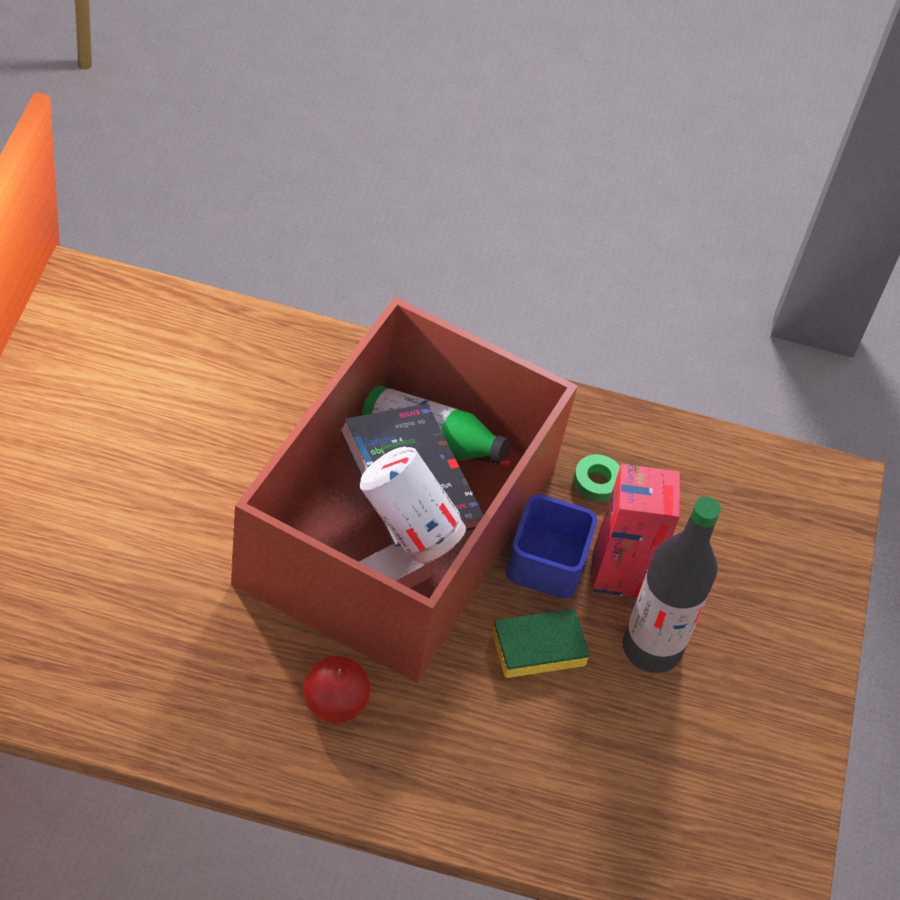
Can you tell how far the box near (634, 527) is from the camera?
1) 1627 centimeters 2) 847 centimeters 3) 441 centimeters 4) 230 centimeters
4
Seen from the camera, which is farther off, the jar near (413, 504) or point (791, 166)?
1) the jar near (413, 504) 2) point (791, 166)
2
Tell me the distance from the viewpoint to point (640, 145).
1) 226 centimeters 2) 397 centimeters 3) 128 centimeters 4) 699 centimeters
2
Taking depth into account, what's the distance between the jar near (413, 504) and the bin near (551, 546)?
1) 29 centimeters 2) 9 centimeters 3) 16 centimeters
1
